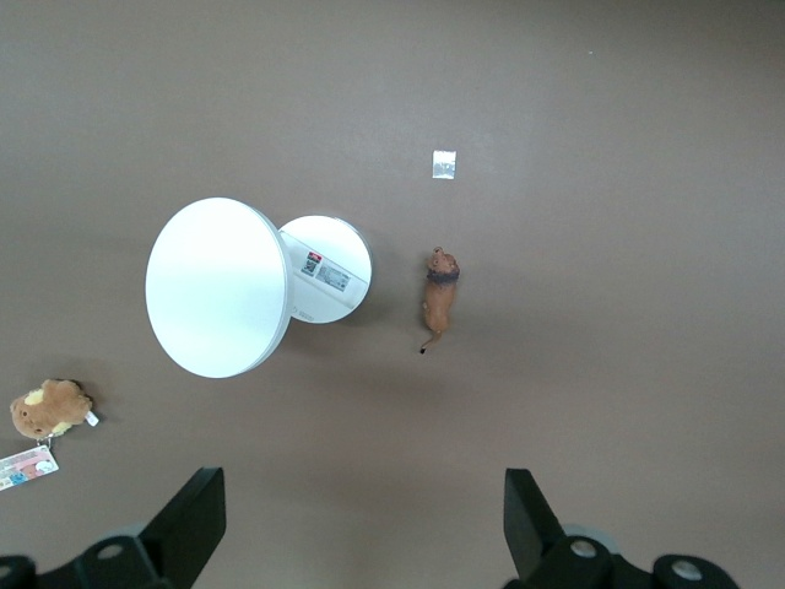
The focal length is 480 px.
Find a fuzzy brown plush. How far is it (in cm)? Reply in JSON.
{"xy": [58, 405], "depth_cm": 54.4}
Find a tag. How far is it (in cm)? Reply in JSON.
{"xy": [28, 465], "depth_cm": 58.6}
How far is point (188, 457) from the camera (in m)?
0.588
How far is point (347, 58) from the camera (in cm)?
50.4
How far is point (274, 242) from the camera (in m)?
0.291
